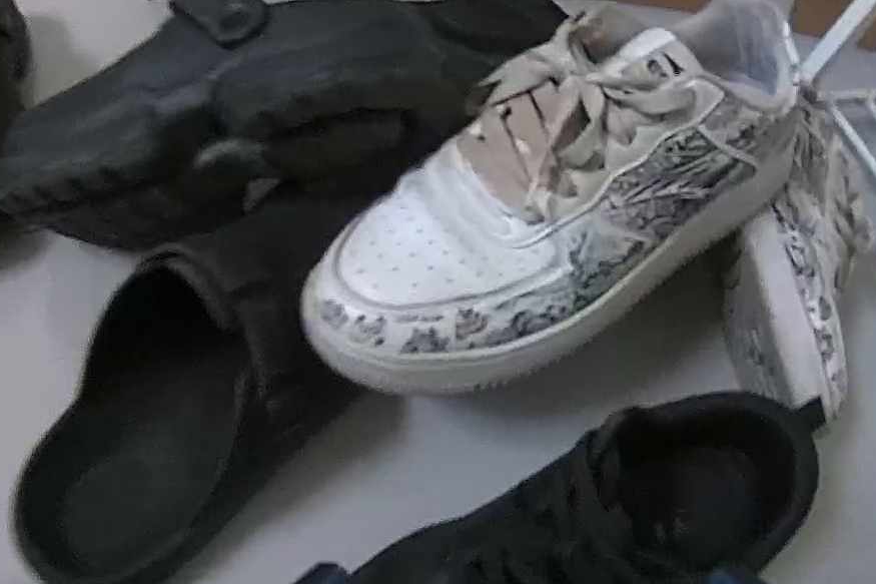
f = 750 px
To get the black slide at x=205, y=384 over to the white sneaker at x=617, y=148, would it have to go right or left in the image?
[A] left
[B] right
Answer:
B
Quick check: is the white sneaker at x=617, y=148 too wide for fingers that open to 30 centimetres?
[A] Yes
[B] No
Answer:
B
To drag the black slide at x=205, y=384 across to the white sneaker at x=617, y=148, does it go up or down in the image?
[A] up
[B] down
Answer:
A
